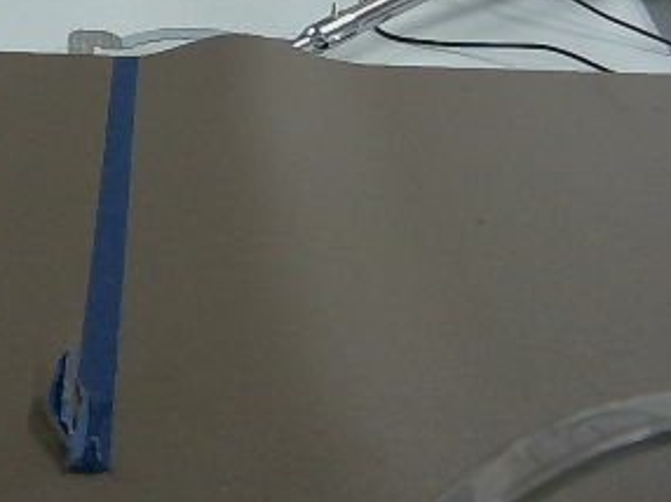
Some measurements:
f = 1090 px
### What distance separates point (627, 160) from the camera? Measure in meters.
Around 0.410 m

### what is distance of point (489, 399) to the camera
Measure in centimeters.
Around 29.5 cm

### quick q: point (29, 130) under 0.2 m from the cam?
Nope

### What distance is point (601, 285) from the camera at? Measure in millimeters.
Around 343 mm

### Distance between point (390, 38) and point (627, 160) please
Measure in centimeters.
Around 35.3 cm

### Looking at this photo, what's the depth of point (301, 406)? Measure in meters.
Around 0.284 m

